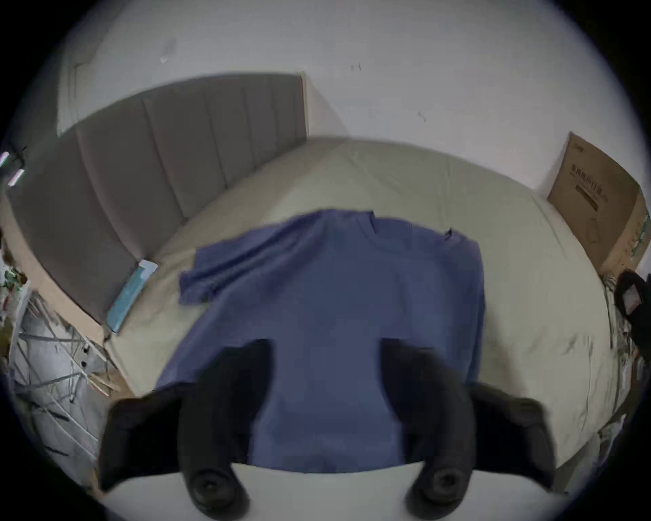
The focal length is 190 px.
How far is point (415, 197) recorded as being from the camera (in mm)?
402

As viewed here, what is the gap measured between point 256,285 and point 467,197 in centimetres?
55.5

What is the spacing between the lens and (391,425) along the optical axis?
0.139 meters

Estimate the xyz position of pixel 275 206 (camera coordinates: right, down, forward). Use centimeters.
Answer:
(-10.8, -11.9, 39.4)

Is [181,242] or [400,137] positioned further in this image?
[400,137]

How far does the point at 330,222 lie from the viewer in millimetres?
325

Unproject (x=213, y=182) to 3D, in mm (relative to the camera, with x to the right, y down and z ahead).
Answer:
(-298, -211, 432)

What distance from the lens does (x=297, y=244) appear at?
0.944ft

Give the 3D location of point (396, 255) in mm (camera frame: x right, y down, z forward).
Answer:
(106, -8, 276)

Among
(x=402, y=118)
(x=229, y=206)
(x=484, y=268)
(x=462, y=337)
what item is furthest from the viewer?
(x=402, y=118)

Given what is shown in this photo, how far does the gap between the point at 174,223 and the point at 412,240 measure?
49.6cm

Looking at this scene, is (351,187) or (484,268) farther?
(351,187)

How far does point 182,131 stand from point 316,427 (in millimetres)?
562

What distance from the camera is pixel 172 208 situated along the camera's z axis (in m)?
0.333

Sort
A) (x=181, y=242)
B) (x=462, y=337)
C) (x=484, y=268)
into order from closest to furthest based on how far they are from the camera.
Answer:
(x=462, y=337)
(x=484, y=268)
(x=181, y=242)

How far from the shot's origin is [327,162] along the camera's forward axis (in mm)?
564

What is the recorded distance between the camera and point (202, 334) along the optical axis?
0.191 metres

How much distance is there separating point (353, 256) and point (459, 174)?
1.911ft

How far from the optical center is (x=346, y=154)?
2.026ft

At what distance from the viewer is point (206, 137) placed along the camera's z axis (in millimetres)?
352

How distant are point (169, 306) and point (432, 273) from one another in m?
0.399

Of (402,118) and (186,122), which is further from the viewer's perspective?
(402,118)

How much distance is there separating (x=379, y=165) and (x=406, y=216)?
0.289 metres
